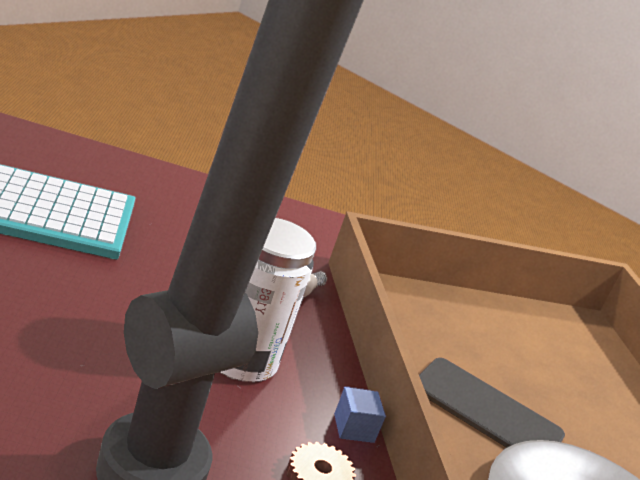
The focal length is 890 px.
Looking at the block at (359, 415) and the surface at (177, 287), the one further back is the block at (359, 415).
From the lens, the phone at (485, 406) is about 925 mm away.
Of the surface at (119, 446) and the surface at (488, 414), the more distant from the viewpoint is the surface at (488, 414).
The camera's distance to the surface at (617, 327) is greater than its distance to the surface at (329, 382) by 269 mm.
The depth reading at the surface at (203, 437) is 729 mm.
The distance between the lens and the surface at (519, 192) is 3978 mm.
